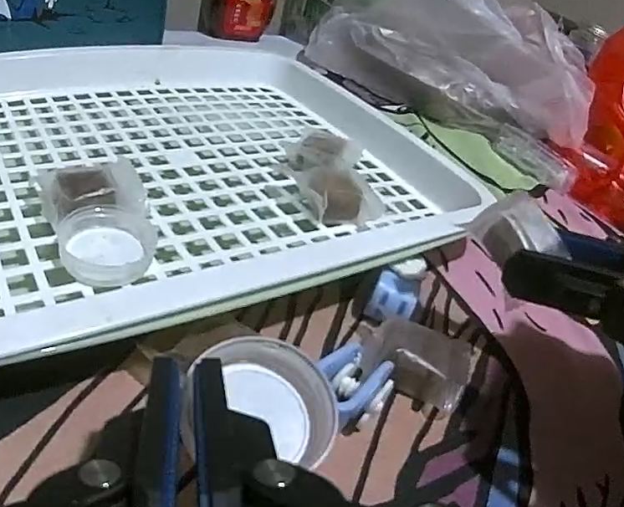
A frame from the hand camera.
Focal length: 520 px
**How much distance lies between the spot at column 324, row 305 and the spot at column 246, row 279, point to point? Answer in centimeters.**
Somewhere around 6.9cm.

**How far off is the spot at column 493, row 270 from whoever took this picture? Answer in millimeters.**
Roughly 317mm from the viewpoint.

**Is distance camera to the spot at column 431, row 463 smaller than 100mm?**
no

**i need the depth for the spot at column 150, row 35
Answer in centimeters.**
I'd estimate 47.2cm.

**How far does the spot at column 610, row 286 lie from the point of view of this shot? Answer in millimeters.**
Close to 162mm.

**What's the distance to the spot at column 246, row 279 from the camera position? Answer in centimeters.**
18.2cm from the camera.

